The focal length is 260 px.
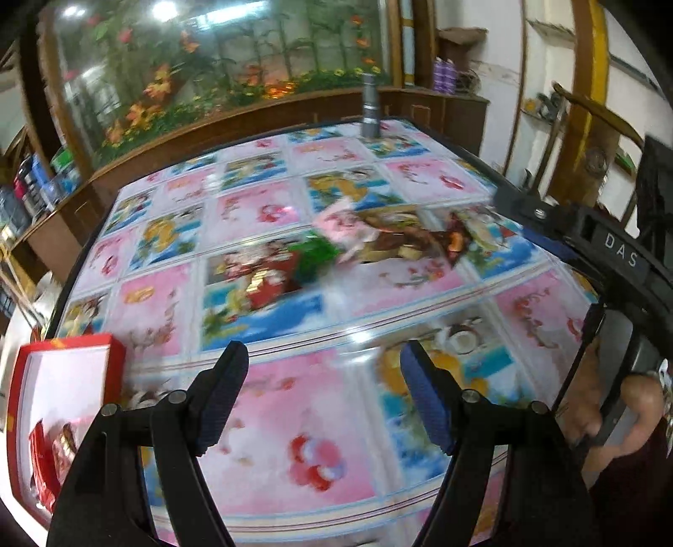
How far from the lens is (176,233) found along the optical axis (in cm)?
34.9

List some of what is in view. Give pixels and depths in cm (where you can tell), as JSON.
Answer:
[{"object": "red packet", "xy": [46, 460]}, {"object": "grey metal flashlight", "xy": [370, 111], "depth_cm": 47.3}, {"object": "table", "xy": [295, 420], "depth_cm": 17.3}]

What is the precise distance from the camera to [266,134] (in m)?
0.576

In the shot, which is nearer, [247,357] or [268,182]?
[247,357]

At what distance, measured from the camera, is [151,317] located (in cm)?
24.9

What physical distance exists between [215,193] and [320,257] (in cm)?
27.0

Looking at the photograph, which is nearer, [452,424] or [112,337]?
[452,424]

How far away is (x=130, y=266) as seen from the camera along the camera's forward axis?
31.3 cm

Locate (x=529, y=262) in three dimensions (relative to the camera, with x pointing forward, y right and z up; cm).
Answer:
(24.6, 25.5, 1.6)

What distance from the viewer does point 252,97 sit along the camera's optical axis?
41.27 inches

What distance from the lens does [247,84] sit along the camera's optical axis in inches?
39.37

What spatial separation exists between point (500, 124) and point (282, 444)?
180.9cm

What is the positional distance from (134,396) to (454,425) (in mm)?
269

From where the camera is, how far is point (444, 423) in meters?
0.063

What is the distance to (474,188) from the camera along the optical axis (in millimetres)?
358

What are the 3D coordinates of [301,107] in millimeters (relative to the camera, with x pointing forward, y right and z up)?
(1102, -112, 839)

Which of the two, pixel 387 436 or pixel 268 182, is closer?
pixel 387 436

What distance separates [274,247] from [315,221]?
0.185 ft
